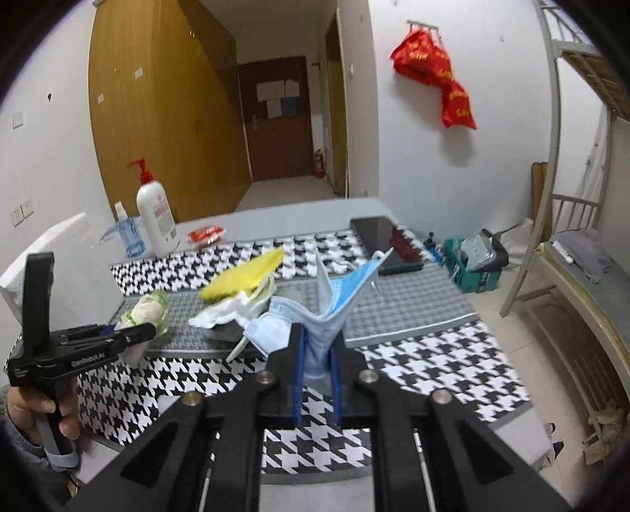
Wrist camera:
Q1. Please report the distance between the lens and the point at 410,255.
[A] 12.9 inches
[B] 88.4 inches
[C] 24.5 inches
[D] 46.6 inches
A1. A

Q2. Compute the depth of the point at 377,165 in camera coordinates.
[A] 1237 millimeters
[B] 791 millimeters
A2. A

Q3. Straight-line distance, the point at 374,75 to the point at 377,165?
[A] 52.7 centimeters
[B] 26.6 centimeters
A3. A

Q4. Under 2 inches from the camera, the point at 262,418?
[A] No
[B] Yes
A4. A

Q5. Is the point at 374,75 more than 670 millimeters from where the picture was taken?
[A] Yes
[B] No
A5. A

